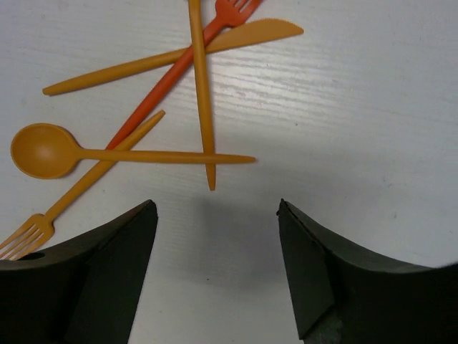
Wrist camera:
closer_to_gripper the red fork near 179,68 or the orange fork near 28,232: The red fork
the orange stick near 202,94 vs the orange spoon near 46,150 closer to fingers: The orange stick
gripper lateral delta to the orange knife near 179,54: 2.8 cm left
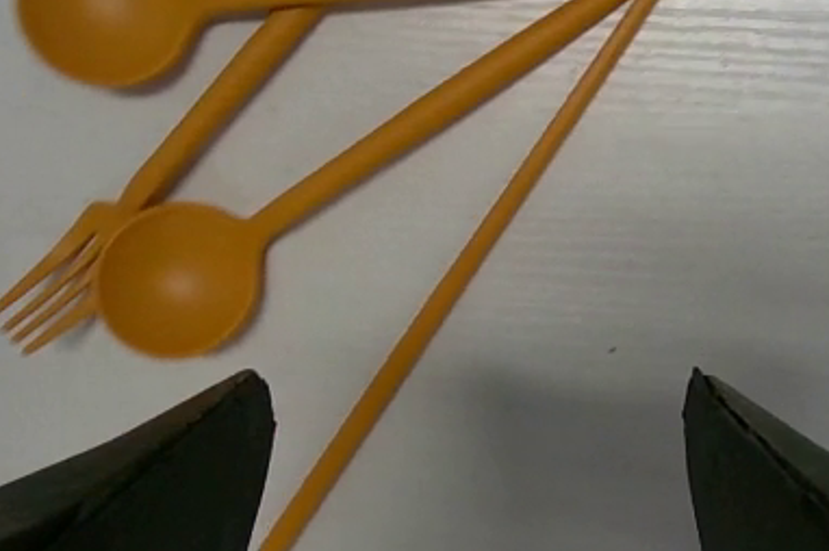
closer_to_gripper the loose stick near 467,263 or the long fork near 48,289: The loose stick
